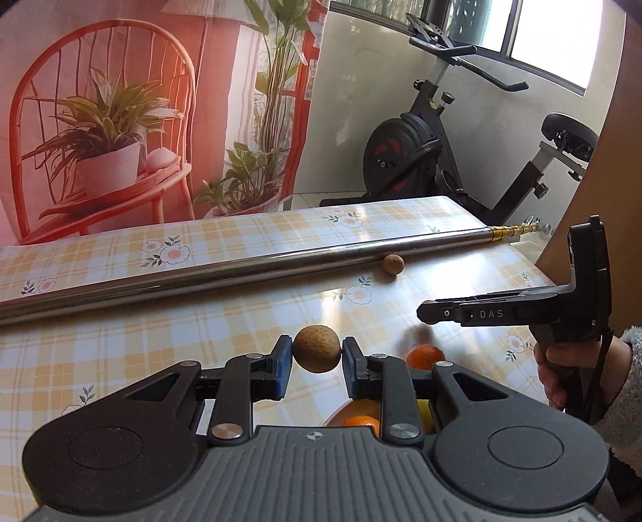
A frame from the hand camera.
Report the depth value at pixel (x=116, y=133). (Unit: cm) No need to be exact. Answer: 41 centimeters
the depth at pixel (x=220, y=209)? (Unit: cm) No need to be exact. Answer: 81 centimeters
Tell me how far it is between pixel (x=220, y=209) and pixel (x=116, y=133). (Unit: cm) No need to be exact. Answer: 41 centimeters
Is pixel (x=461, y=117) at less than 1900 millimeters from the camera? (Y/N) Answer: Y
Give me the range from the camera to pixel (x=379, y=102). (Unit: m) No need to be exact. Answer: 1.35 meters
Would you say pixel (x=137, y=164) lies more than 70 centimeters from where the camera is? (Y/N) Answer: N
